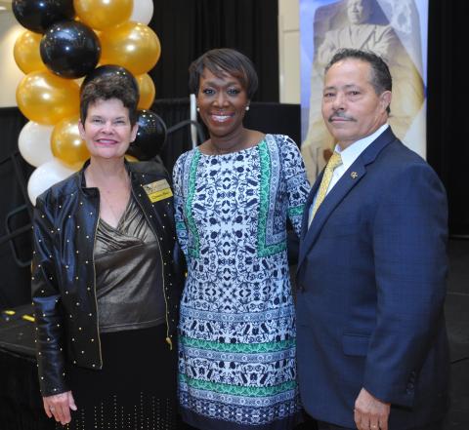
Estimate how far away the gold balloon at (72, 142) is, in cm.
348.6
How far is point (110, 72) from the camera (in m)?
3.293
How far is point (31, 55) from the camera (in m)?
3.666
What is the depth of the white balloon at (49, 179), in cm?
364.5
